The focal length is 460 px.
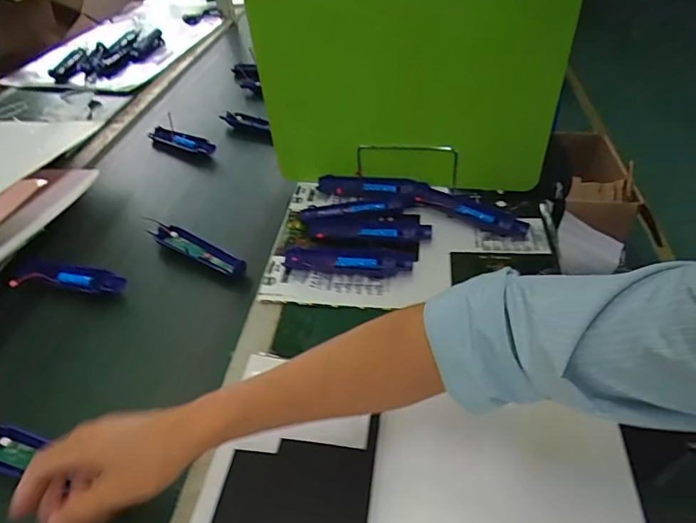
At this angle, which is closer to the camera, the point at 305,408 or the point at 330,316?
the point at 305,408

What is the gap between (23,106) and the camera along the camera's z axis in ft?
3.490

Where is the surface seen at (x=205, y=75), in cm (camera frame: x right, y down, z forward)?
(-36.4, -47.3, 118.2)

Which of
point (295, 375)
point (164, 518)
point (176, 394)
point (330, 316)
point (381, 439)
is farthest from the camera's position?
point (176, 394)

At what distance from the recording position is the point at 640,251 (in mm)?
1351

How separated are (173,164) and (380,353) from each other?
0.709 metres

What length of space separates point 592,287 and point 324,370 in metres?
0.199

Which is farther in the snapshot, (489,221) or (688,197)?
(688,197)

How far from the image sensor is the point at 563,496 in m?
0.372

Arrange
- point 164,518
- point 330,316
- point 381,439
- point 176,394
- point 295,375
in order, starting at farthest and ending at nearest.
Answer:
1. point 176,394
2. point 330,316
3. point 164,518
4. point 381,439
5. point 295,375

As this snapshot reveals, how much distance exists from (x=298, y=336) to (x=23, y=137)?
66.8 centimetres

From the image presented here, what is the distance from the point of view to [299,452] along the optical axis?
431 mm

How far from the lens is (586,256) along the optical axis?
1344 millimetres

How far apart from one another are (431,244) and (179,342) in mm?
375

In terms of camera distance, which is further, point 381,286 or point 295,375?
point 381,286

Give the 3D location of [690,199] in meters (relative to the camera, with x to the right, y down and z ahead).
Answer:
(1.039, -0.187, 1.404)

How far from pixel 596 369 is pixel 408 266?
0.322m

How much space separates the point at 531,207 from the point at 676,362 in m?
0.470

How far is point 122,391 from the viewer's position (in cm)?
60.3

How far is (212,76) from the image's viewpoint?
46.17 inches

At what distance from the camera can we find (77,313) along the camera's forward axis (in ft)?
1.930

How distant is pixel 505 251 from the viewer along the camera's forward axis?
2.060ft

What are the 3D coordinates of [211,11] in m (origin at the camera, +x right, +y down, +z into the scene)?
(-0.496, -0.908, 1.685)
